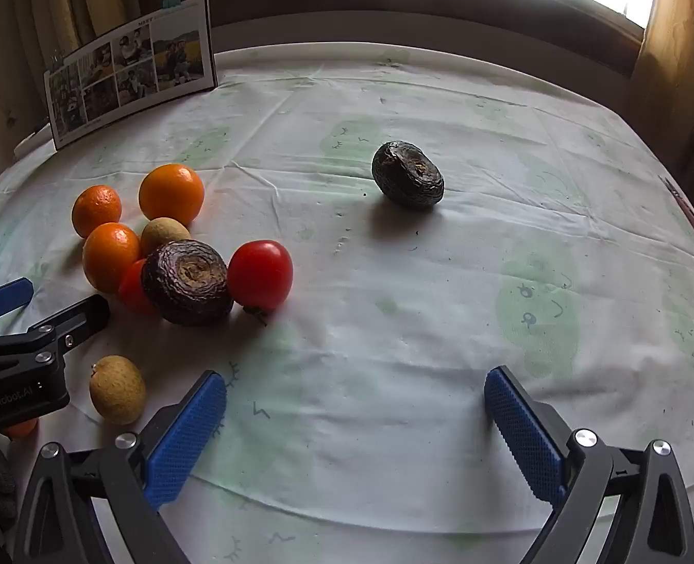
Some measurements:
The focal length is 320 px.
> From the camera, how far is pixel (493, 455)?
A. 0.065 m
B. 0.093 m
B
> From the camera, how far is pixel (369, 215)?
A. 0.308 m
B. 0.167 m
B
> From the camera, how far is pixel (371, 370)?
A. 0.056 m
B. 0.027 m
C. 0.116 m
C
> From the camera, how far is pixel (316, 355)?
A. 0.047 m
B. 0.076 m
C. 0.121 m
C
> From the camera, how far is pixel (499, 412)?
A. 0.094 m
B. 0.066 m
A
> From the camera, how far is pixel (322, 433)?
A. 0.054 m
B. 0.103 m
B
